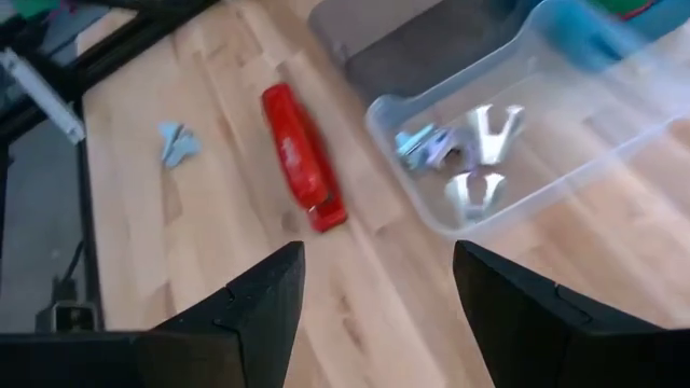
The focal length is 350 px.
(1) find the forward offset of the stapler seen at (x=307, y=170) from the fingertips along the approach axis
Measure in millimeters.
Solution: 214
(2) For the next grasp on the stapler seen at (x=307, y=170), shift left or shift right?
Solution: left
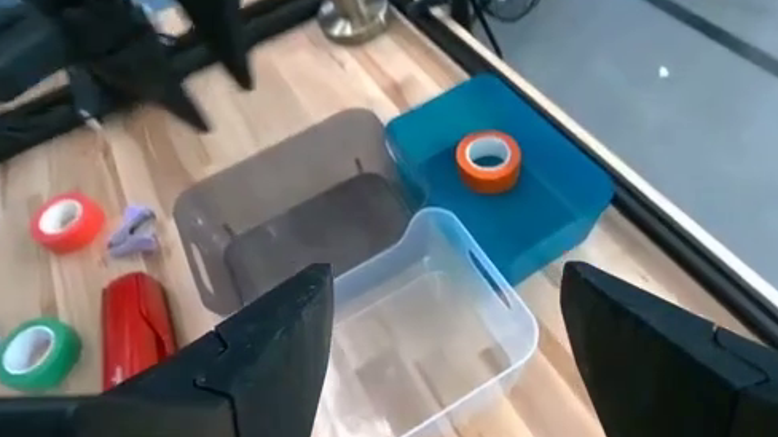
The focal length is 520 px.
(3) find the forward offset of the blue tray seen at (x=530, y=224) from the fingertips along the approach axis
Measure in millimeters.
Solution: 342
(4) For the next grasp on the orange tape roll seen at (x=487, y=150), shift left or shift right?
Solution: right
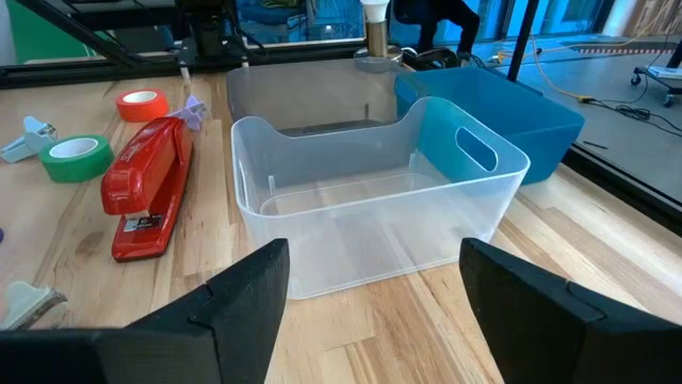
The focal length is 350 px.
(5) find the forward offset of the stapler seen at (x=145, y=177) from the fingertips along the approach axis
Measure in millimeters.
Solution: 161
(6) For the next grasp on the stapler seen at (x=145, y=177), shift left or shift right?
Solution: left
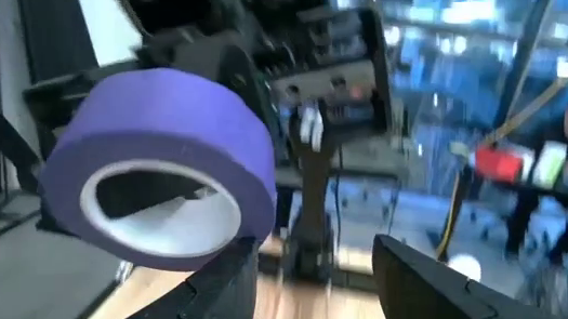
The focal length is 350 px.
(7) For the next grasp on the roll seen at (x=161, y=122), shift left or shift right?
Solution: left
